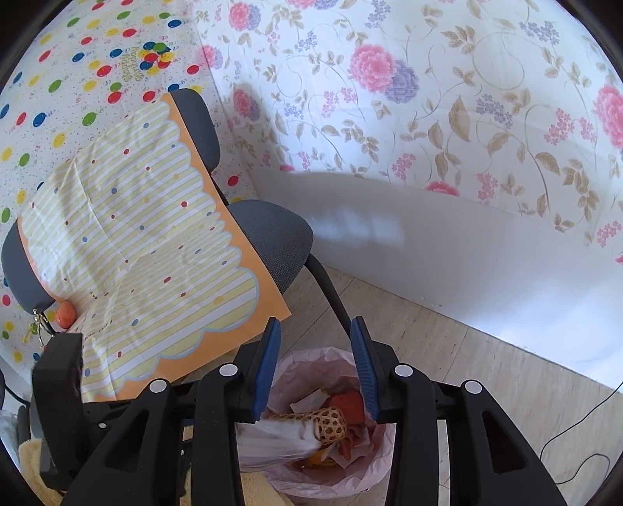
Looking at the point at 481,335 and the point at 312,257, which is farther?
the point at 481,335

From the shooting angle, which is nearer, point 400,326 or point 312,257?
point 312,257

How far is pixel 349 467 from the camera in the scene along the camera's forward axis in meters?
0.345

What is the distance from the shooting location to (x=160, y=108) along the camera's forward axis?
0.399 m

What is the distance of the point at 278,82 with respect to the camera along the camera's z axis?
51.0cm

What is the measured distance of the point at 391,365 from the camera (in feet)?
0.267

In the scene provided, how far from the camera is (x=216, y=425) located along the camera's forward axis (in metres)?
0.051

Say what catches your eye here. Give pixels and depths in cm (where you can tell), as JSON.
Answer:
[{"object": "white bag", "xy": [273, 436]}, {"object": "grey chair", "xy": [273, 234], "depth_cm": 35.4}, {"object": "woven cone", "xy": [331, 424], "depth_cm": 34.6}]

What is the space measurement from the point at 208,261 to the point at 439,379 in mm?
632

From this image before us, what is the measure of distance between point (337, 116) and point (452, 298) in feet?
1.901

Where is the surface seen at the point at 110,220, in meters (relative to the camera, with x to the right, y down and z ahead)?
(-0.476, -0.105, 0.404)

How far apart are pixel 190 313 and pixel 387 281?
2.095 ft

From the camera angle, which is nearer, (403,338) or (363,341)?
(363,341)

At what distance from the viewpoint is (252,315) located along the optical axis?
279 mm

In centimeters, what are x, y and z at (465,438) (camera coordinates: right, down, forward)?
(4.4, 5.1, 4.6)

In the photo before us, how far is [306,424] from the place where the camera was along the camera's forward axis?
352mm

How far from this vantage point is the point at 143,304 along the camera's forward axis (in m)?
0.322

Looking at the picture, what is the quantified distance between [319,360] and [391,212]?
0.398 meters
